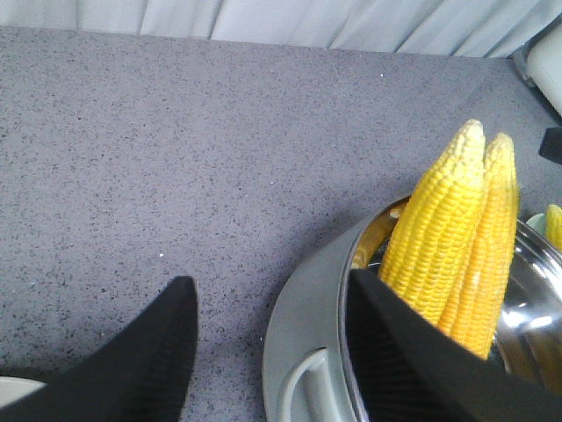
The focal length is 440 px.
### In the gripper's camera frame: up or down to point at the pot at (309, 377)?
In the picture, down.

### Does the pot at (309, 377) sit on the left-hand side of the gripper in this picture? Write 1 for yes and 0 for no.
0

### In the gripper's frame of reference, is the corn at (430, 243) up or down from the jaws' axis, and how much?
It's 5.5 centimeters down.

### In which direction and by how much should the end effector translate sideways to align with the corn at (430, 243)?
From here, 9.9 centimeters right.

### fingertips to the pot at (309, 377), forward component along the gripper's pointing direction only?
Still 8.9 centimeters.

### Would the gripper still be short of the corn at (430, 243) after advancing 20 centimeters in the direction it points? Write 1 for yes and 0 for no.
0

